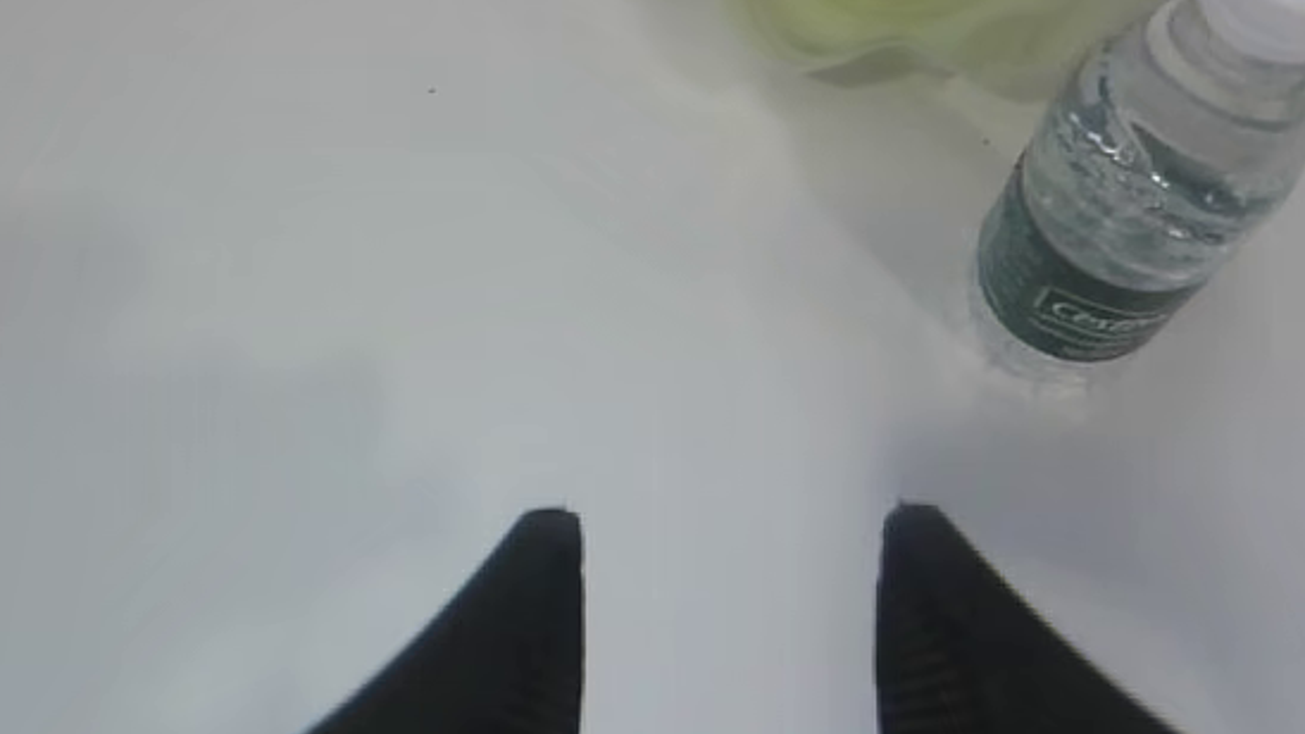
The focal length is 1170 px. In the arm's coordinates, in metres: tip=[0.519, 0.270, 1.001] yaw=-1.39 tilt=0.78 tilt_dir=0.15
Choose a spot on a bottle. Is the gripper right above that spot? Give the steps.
Bottle: at (1172, 144)
Going straight down, the gripper lands at: (692, 724)
Error right in the image ≈ 0.102 m
Error up in the image ≈ 0.113 m
Image right, in the arm's axes = (cos(yaw), sin(yaw)) = (cos(-1.39), sin(-1.39)) = (0.180, -0.984)
Image up, in the arm's axes = (-sin(yaw), cos(yaw)) = (0.984, 0.180)
Move = error right × image right + error up × image up = 0.102 × (0.180, -0.984) + 0.113 × (0.984, 0.180) = (0.130, -0.080) m
New position = tip + move = (0.519, 0.270) + (0.130, -0.080) = (0.649, 0.190) m
Length of the move = √(0.130² + (-0.080)²) = 0.153 m
Lined up (within 0.02 m)? 0.153 ≥ 0.02, so no
